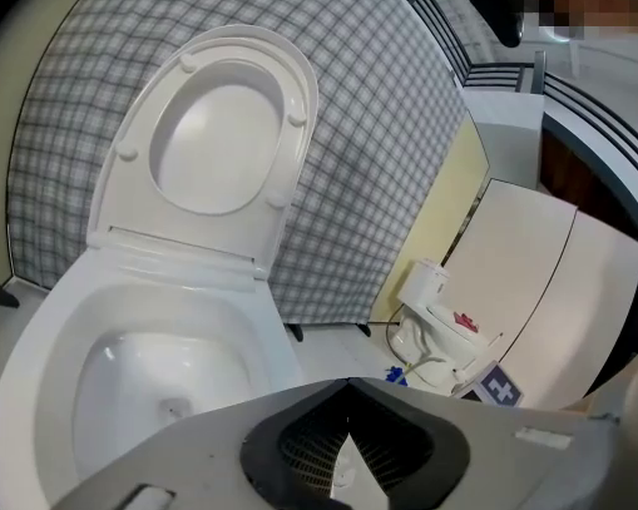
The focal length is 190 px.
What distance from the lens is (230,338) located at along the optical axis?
12.23 inches

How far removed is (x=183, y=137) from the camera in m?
0.315

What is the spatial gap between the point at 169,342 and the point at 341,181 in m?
0.760

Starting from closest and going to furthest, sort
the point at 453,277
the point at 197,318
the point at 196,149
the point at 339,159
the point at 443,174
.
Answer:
the point at 197,318, the point at 196,149, the point at 339,159, the point at 443,174, the point at 453,277

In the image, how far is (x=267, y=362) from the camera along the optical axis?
222 mm

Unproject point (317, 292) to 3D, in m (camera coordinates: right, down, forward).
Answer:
(-0.008, 0.189, 0.938)

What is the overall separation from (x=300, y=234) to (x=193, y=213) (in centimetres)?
47.5

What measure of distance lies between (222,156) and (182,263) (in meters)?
0.234

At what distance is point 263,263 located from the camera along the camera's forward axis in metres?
0.425

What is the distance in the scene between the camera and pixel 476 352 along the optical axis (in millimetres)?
740

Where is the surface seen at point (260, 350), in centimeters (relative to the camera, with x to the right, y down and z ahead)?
(-8.8, 13.6, 24.9)

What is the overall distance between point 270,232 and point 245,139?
214mm

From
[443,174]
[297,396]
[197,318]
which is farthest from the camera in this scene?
[443,174]

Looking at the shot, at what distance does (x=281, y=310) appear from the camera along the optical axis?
869mm

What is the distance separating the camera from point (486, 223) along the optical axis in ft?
4.524

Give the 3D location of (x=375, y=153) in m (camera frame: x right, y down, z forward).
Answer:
(0.241, -0.457, 0.777)

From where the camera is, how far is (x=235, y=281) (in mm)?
359

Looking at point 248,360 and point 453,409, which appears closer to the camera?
point 453,409

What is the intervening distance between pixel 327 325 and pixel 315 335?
166 mm

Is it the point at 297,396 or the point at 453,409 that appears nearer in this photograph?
the point at 453,409

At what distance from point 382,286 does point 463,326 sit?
552 millimetres

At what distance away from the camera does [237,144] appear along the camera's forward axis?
37.5cm

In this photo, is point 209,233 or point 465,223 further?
point 465,223
